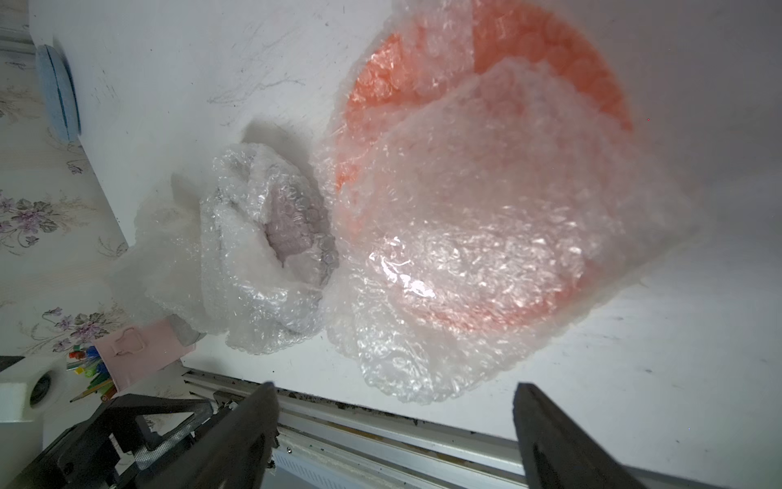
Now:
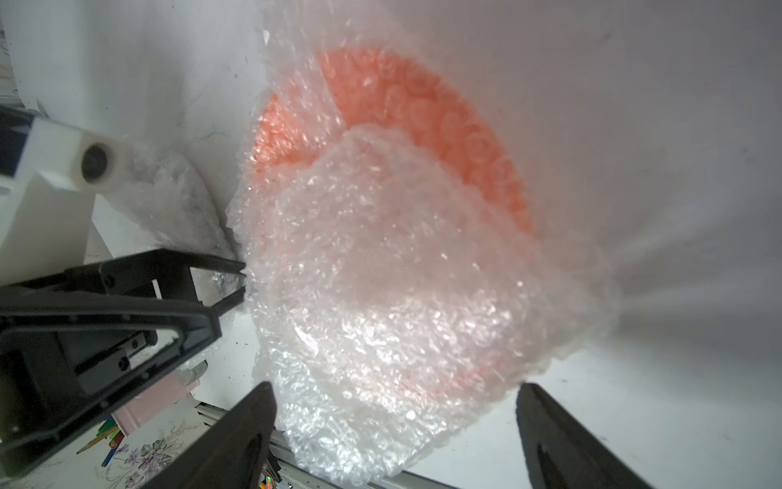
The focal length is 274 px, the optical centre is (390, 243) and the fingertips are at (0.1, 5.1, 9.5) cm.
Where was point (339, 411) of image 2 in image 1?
[413, 335]
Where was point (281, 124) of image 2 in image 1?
[394, 65]
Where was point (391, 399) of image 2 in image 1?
[464, 324]
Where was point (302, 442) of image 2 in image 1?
[373, 362]
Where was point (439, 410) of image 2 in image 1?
[515, 333]
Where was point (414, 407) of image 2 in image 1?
[485, 334]
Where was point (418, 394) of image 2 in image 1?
[495, 318]
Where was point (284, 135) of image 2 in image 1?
[395, 76]
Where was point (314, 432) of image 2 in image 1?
[386, 354]
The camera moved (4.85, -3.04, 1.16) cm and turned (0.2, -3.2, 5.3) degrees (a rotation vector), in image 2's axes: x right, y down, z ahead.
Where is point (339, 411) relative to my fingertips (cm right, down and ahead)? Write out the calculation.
In image 1: (413, 335)
Lens distortion: small
Without the rotation = (413, 335) rotated by (-0.2, 3.2, -5.3) degrees = (437, 333)
Disparity in x = 437 - 339 = 98 px
Pixels from centre = 437 - 390 = 47 px
Depth = (focal length × move right - pixels from centre × move ahead) / disparity = (274 × 4.85 - 47 × 1.16) / 98 = (1328.9 - 54.52) / 98 = 1274.38 / 98 = 13.0 cm
Right of the camera ≈ -2.5 cm
Down from the camera ≈ 7.4 cm
Offset = (right, down, depth) - fingertips = (-2.5, 7.4, 13.0) - (0.1, 5.1, 9.5) = (-2.6, 2.3, 3.5) cm
Between the fingers? no
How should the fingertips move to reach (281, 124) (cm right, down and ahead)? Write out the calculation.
In image 1: (394, 65)
Lens distortion: small
Without the rotation = (394, 65) rotated by (-0.2, 3.2, -5.3) degrees = (393, 66)
Disparity in x = 393 - 281 = 112 px
Pixels from centre = 393 - 390 = 3 px
Depth = (focal length × move right - pixels from centre × move ahead) / disparity = (274 × 4.85 - 3 × 1.16) / 112 = (1328.9 - 3.48) / 112 = 1325.42 / 112 = 11.8 cm
Right of the camera ≈ -4.8 cm
Down from the camera ≈ -4.8 cm
Offset = (right, down, depth) - fingertips = (-4.8, -4.8, 11.8) - (0.1, 5.1, 9.5) = (-4.9, -9.9, 2.3) cm
Between the fingers? no
